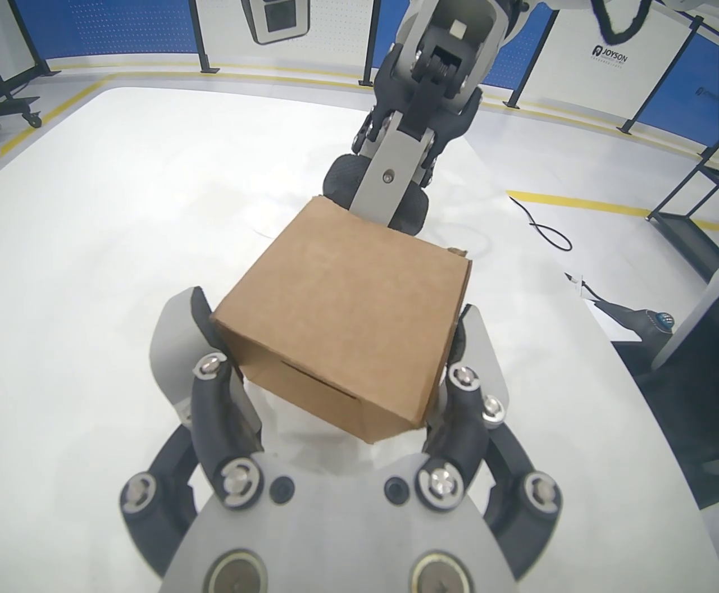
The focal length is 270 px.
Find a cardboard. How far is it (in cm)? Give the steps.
Pixel: (343, 320)
Opposite edges: (243, 276), (444, 362)
Span in pixels = √((444 - 243)² + (362 - 276)²) = 219 px
Physical span ≈ 7.9 cm
Distance from the camera = focal length × physical span / span in pixels = 270 × 7.9 / 219 = 9.7 cm
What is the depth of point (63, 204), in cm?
22.9
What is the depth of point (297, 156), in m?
0.328
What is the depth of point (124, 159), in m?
0.280
